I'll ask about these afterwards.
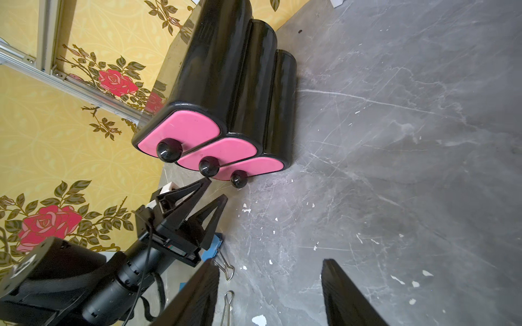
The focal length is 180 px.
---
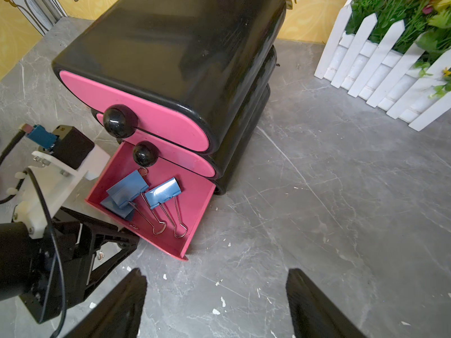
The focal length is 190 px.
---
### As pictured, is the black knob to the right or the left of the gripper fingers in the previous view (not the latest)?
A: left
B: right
A

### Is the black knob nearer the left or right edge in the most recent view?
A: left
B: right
A

